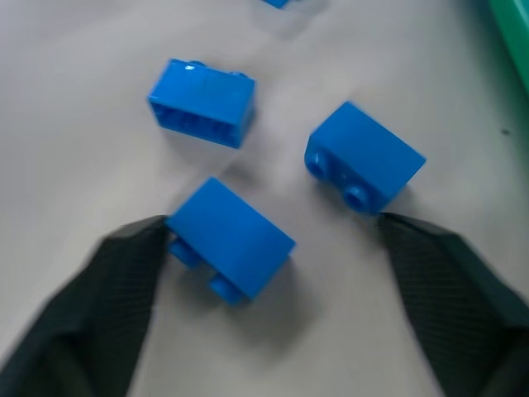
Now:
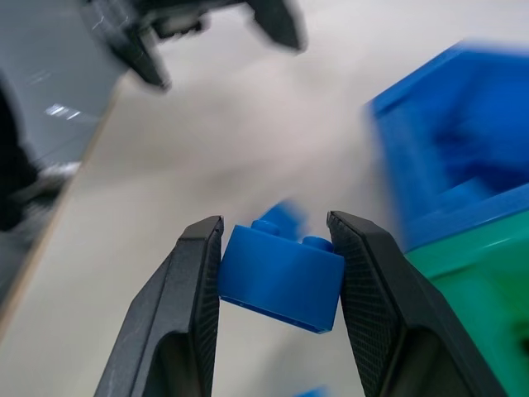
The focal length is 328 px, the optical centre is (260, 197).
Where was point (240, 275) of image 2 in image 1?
moved
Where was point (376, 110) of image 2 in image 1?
out of view
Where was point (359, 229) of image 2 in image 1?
on the gripper
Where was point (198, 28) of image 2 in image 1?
out of view
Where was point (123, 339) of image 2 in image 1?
on the gripper
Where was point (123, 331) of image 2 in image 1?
on the gripper
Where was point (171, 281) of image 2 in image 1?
on the gripper
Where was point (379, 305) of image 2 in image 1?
on the gripper
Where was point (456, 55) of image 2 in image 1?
out of view
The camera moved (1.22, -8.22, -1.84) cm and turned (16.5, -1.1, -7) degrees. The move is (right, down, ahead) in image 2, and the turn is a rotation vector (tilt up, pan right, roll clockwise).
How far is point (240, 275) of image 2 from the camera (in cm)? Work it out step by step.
In image 1: it moved, so can't triangulate
Estimated depth ≈ 8.5 cm
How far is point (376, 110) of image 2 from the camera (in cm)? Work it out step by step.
In image 1: out of view, so can't triangulate
Estimated depth ≈ 21.9 cm
